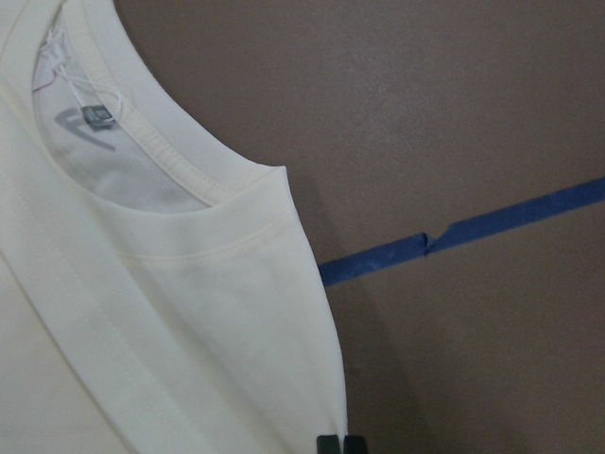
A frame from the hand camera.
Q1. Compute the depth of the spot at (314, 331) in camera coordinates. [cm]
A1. 17.5

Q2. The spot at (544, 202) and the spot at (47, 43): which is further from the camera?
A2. spot at (47, 43)

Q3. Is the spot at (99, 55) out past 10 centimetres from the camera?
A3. yes

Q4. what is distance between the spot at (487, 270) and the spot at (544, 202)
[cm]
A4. 4.2

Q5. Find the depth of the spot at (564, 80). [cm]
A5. 21.0

